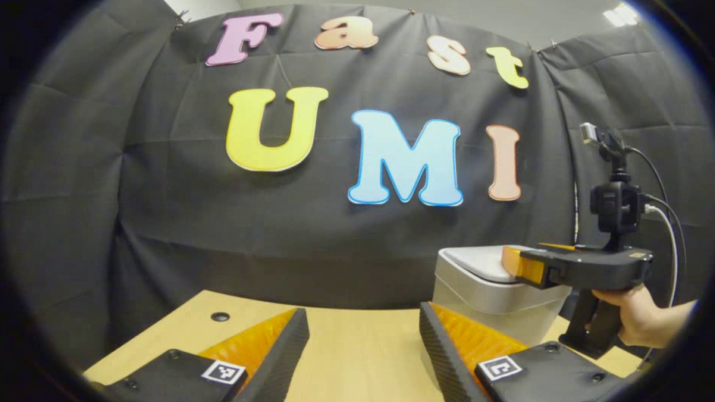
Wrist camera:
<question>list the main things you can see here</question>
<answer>cut-out letters, dark curtain, table, bin, two grippers, a hand</answer>
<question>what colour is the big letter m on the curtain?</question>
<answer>the letter m is light blue.</answer>
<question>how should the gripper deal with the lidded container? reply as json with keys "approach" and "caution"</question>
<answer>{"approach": "hold the lid by its edge and move it slowly", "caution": "keep clear of the other gripper and the hand holding it"}</answer>
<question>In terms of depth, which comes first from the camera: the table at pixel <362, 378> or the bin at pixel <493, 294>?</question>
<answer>The bin.</answer>
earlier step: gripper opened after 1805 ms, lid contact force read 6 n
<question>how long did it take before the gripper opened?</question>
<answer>1805 ms</answer>
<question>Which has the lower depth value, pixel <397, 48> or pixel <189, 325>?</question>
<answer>Should be pixel <189, 325>.</answer>
